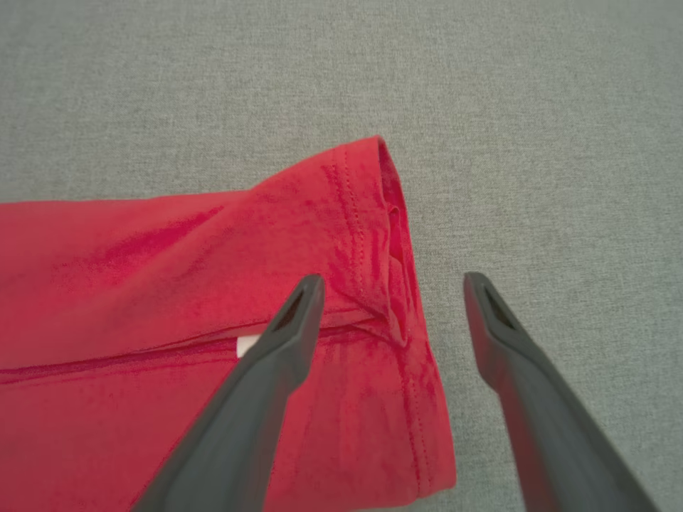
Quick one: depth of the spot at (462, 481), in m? 0.155m
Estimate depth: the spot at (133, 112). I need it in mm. 200mm
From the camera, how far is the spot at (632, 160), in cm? 19.2cm
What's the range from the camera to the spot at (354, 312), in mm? 145mm
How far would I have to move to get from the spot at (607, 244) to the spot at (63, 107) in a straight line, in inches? 12.0in
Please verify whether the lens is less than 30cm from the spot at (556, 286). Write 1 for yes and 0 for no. 1
